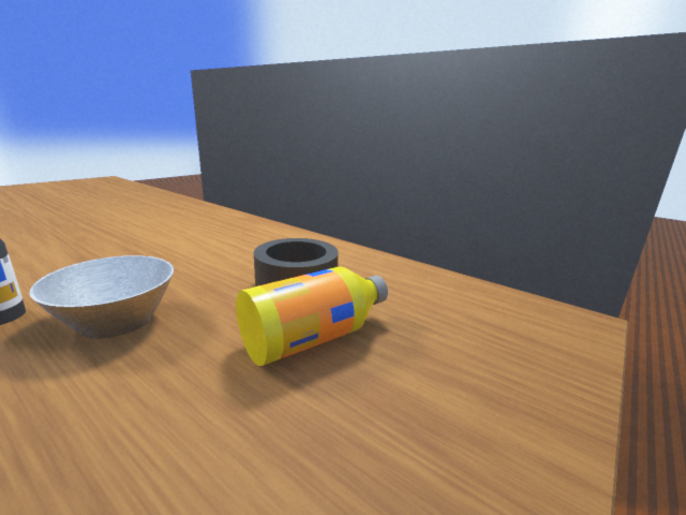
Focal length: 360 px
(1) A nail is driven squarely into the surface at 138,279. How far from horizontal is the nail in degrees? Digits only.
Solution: 30
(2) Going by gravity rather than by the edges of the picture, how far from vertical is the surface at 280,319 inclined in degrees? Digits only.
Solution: 33
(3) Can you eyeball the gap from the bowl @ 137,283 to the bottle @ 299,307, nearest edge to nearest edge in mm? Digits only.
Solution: 81
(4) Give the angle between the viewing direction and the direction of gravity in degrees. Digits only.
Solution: 69
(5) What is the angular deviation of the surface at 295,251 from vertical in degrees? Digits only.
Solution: 0
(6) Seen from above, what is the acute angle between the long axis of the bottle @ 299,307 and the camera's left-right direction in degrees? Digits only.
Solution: 36
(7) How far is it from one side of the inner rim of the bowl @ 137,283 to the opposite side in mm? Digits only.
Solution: 117
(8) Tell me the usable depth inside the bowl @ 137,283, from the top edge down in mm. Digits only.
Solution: 46
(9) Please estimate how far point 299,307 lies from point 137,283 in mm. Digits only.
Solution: 225
